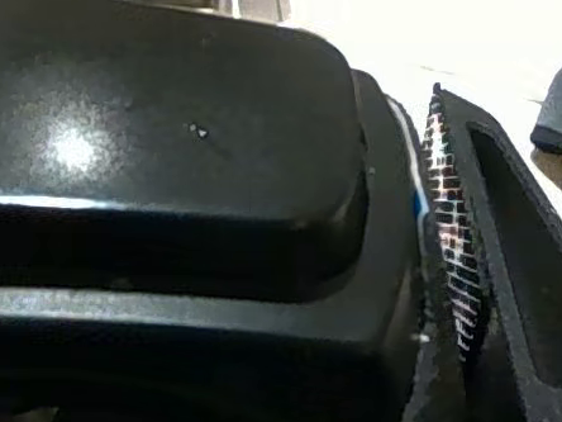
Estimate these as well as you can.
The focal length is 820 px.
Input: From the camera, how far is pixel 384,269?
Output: 0.068 meters, roughly.
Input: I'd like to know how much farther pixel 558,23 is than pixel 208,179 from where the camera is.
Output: Roughly 0.512 meters farther from the camera.
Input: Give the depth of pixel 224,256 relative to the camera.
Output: 0.061 meters or so.
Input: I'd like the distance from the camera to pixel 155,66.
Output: The depth is 0.073 meters.
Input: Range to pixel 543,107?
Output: Looks like 0.469 meters.
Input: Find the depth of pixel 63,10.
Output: 0.076 meters from the camera.
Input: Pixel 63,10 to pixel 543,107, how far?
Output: Roughly 0.430 meters in a straight line.
